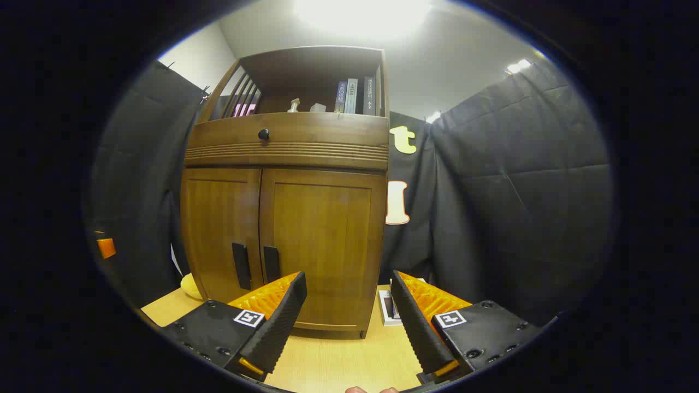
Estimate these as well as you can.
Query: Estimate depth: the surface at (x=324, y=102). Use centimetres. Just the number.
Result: 66.2
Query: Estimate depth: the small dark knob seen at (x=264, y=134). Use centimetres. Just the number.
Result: 32.2
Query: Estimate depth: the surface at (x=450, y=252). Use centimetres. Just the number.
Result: 81.1
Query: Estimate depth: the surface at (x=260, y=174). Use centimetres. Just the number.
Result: 33.5
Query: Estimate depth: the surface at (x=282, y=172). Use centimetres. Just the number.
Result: 33.8
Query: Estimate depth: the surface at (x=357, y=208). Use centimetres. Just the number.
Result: 35.2
